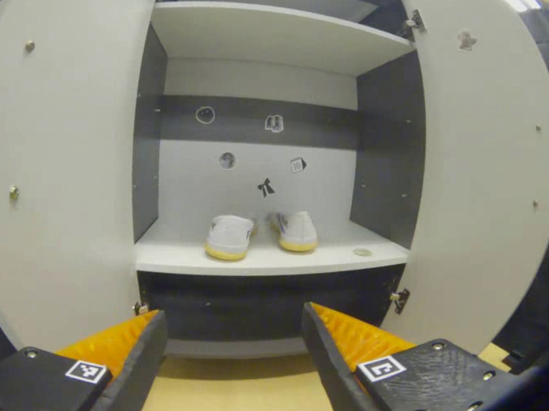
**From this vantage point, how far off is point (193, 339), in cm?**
48.2

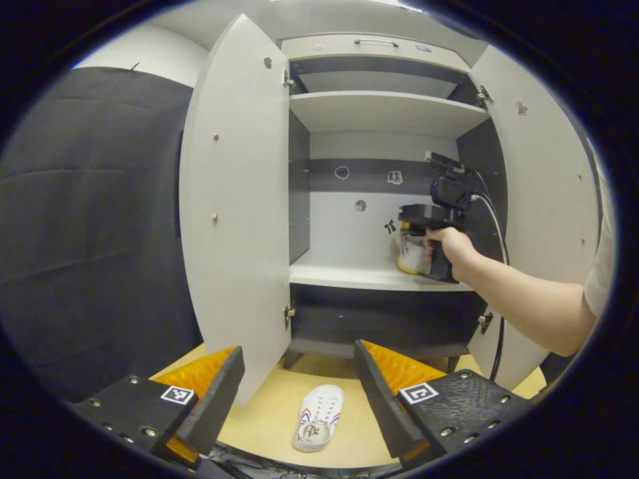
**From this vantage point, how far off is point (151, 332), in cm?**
68.3

